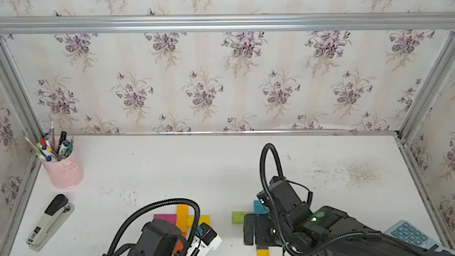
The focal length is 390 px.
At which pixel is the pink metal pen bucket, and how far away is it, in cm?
(67, 173), 104.6 cm
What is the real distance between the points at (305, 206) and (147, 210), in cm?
28.4
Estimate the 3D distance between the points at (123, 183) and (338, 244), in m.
0.694
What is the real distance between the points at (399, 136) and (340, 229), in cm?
82.0
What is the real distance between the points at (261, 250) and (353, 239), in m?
0.409
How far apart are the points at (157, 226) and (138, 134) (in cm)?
67.2
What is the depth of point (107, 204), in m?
1.078
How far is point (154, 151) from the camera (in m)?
1.244
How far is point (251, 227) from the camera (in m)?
0.814
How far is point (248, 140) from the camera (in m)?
1.267
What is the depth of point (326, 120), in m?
1.274
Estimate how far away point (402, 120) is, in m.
1.253
